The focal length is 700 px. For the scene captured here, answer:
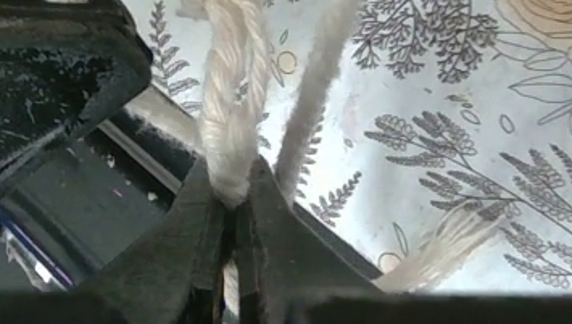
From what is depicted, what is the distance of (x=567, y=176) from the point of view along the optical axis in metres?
0.20

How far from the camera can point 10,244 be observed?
30.4 centimetres

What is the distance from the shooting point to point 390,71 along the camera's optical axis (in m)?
0.22

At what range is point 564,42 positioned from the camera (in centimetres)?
19.2

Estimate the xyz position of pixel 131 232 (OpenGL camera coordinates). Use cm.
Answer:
(-6.1, -2.7, -27.5)

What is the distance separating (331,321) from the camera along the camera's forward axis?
0.111 feet

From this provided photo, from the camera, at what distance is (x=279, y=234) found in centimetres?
10.0

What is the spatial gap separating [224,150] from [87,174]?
17.7cm

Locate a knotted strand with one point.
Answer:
(231,54)

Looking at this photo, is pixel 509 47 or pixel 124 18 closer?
pixel 124 18

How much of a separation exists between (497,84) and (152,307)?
6.06 inches

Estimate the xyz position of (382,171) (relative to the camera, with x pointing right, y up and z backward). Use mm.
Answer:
(30, -2, -224)

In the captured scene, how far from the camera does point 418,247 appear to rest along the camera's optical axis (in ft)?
0.73

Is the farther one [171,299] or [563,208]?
[563,208]

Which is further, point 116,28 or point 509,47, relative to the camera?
point 509,47

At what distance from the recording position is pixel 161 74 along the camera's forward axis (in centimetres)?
25.5

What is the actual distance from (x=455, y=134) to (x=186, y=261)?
0.455 feet
